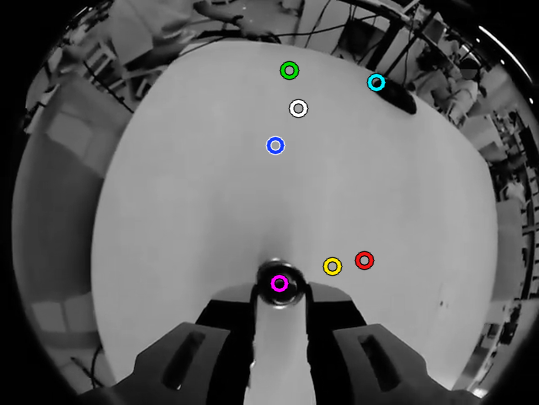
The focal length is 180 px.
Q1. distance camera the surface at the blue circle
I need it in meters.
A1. The surface at the blue circle is at a depth of 0.200 m.

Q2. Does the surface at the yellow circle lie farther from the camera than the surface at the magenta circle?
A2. yes

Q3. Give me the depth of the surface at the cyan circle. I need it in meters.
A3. Seen from the camera, the surface at the cyan circle lies at a depth of 0.237 m.

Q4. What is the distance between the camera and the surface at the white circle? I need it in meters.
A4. Seen from the camera, the surface at the white circle lies at a depth of 0.216 m.

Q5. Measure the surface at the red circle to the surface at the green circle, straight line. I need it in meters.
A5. distance from the surface at the red circle to the surface at the green circle is roughly 0.304 m

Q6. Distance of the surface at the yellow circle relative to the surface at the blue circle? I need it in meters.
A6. The surface at the blue circle and the surface at the yellow circle sit about 0.149 m from each other.

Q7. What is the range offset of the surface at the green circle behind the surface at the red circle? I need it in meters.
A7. The additional distance from the camera to the surface at the green circle, beyond the surface at the red circle, is 0.054 m.

